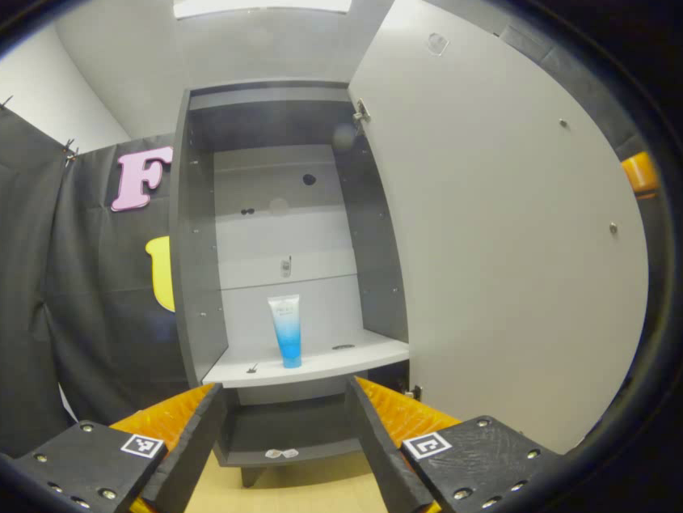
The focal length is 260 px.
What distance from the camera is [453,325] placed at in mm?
327

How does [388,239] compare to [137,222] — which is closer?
[388,239]

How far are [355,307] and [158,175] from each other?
3.332ft

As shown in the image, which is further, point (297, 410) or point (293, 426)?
point (297, 410)

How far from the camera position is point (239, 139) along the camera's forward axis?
2.150 ft

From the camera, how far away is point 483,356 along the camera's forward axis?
10.29 inches

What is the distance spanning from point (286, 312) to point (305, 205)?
443 mm

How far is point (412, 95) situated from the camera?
322 mm

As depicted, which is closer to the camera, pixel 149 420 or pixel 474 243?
pixel 149 420

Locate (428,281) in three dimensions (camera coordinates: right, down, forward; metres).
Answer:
(0.137, 0.042, 0.383)

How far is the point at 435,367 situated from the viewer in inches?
13.98

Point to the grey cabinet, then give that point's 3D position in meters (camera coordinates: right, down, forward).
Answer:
(194, 234), at (-0.284, -0.052, 0.443)

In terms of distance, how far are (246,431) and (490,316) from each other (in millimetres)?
544

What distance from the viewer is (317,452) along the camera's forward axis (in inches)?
13.80

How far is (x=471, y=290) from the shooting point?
293 millimetres

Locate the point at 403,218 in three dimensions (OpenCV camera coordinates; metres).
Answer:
(0.110, -0.073, 0.437)

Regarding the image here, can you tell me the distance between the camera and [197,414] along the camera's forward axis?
0.085m

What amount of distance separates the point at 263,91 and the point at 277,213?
0.401 meters

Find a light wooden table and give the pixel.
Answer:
[287, 502]
